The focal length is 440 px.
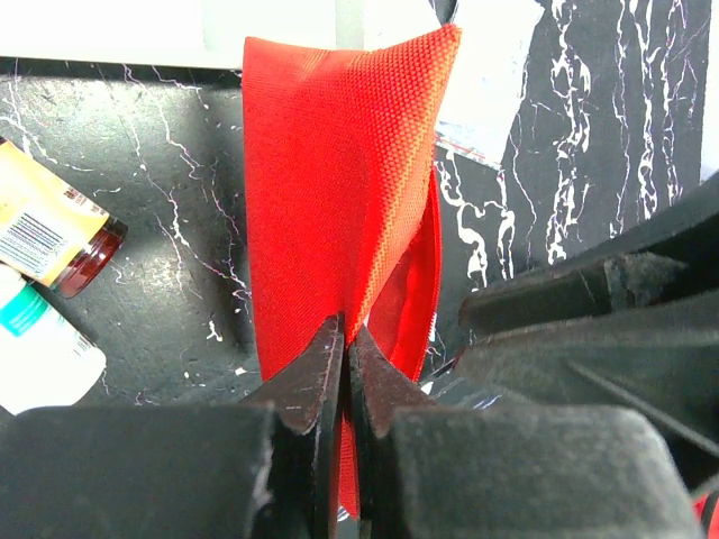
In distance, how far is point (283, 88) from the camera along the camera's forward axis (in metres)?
0.144

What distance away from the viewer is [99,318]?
0.241 meters

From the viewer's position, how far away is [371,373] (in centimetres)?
9.6

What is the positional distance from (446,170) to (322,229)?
0.221 meters

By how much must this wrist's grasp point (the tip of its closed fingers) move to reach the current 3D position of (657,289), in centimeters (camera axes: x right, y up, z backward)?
(10.8, 1.3, -0.2)

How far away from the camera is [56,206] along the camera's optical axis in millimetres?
185

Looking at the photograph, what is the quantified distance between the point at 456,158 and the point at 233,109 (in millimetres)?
174

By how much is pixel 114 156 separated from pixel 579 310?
229 mm

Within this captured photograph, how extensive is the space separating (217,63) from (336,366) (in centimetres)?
17.1

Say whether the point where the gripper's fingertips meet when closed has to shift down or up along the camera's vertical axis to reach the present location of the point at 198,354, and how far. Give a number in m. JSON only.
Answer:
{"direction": "down", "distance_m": 0.032}

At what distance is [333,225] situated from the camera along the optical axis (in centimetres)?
13.9

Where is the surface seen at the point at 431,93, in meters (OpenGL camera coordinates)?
(0.021, 0.046, -0.112)

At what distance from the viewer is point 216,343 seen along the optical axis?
10.99 inches

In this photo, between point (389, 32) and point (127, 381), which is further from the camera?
point (389, 32)

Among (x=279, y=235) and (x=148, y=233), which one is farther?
(x=148, y=233)

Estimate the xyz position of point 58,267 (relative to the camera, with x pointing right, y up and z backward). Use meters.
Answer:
(-0.127, 0.002, -0.189)

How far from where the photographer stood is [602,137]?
42.5 centimetres

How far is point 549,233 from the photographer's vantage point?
0.421m

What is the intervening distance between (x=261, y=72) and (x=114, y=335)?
0.175 metres

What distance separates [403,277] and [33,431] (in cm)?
15.9

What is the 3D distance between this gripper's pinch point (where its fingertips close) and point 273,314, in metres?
0.035

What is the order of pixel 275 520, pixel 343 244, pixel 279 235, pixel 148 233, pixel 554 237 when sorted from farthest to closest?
1. pixel 554 237
2. pixel 148 233
3. pixel 279 235
4. pixel 343 244
5. pixel 275 520

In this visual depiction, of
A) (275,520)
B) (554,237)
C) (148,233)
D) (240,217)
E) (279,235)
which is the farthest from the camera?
(554,237)

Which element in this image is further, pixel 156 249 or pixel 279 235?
pixel 156 249

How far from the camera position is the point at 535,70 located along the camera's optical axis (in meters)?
0.359

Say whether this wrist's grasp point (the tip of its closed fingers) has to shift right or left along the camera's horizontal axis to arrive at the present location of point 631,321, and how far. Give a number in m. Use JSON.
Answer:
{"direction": "right", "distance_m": 0.083}

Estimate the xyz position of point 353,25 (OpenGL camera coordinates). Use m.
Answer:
(0.001, 0.142, -0.251)
